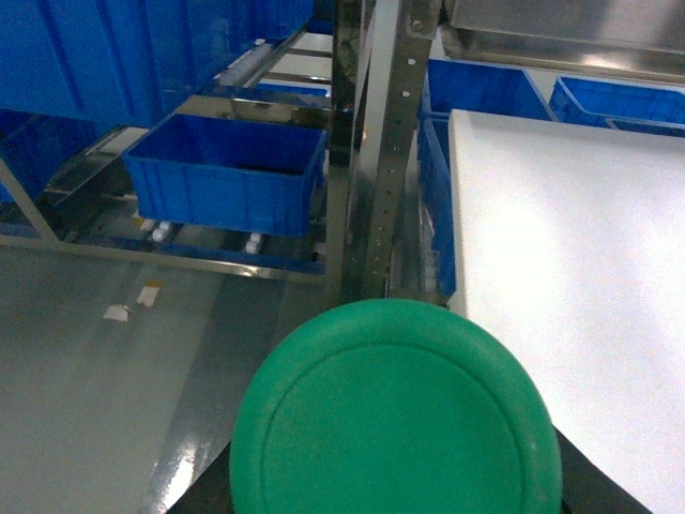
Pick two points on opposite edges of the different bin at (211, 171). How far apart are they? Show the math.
Physical size ≈ 43.6 cm
Edges: (125, 161), (314, 184)
Size in pixels = √((314 − 125)² + (184 − 161)²) = 190 px
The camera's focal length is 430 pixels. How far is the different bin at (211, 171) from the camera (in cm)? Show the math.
Depth = focal length × physical size / size in pixels = 430 × 43.6 / 190 = 98.7 cm
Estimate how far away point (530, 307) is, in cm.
37.0
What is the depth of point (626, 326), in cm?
36.4
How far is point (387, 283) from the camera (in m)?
0.880
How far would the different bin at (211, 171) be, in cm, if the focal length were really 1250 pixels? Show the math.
Depth = focal length × physical size / size in pixels = 1250 × 43.6 / 190 = 286.8 cm
